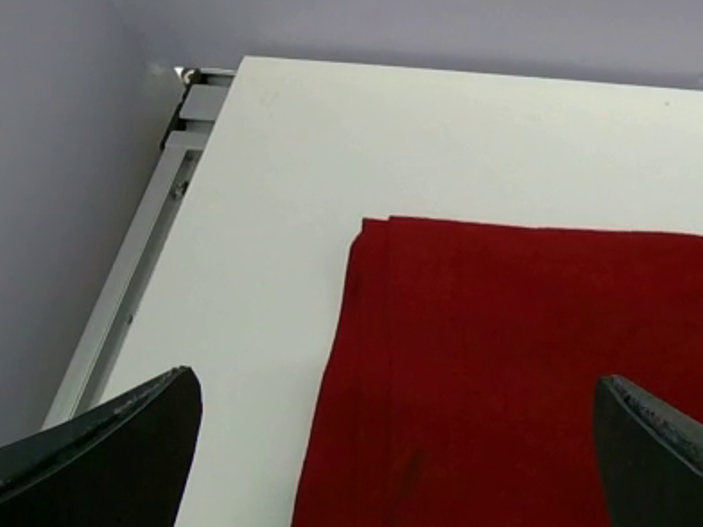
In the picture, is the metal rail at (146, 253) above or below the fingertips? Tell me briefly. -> The metal rail at (146, 253) appears above the fingertips in the picture.
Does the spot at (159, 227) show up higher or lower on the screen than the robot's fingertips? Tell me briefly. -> The spot at (159, 227) is higher in the photo.
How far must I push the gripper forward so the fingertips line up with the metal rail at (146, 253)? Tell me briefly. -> Close to 0.124m.
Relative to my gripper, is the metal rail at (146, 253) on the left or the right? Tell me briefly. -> I'm going with left.
